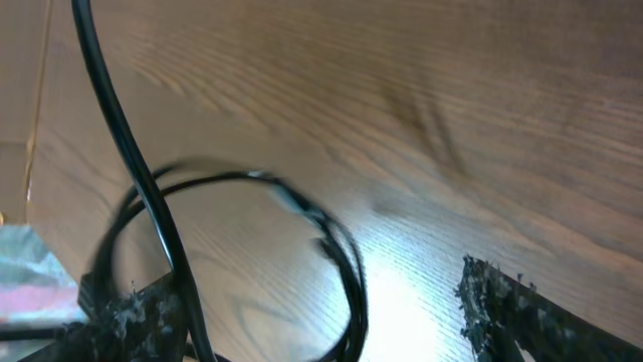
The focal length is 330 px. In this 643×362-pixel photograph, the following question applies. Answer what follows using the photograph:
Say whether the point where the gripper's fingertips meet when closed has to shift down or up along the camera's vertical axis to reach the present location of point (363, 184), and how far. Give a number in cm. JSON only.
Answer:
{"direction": "up", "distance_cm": 3.0}

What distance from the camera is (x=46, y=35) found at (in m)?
0.700

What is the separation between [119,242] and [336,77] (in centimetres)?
48.6

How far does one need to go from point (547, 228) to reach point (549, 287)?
1.68 inches

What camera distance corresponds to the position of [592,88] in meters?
0.221

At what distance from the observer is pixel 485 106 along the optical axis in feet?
0.837

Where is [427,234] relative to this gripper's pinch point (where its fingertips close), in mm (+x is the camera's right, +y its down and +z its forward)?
(95, 13, 187)

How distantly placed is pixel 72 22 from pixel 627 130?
0.848m

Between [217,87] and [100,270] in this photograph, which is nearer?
[217,87]

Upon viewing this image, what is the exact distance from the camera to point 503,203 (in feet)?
0.822

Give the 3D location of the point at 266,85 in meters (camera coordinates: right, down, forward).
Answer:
(-0.059, -0.107, 0.374)

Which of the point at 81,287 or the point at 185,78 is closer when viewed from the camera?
the point at 185,78

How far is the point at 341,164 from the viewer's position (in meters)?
0.325

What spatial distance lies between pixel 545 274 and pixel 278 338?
0.279m

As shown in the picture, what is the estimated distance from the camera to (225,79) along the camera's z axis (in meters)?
0.409

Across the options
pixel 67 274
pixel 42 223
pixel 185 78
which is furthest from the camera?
pixel 42 223

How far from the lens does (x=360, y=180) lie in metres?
0.315

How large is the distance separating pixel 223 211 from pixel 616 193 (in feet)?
1.250

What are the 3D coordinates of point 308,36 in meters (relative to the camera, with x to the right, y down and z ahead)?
(-0.010, -0.150, 0.342)

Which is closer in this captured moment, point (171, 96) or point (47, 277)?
point (171, 96)

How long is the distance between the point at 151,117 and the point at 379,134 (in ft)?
1.230

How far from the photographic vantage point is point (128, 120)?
0.537 meters

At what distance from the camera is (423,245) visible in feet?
0.931

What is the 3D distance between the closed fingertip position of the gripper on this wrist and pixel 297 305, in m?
0.285

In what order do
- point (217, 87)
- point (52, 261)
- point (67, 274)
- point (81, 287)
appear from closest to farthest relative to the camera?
point (217, 87)
point (81, 287)
point (67, 274)
point (52, 261)

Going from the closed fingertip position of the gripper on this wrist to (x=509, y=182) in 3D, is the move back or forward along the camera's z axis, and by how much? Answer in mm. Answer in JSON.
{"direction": "forward", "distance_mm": 153}

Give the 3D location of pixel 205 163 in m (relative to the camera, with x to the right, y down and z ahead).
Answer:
(-0.151, -0.021, 0.434)
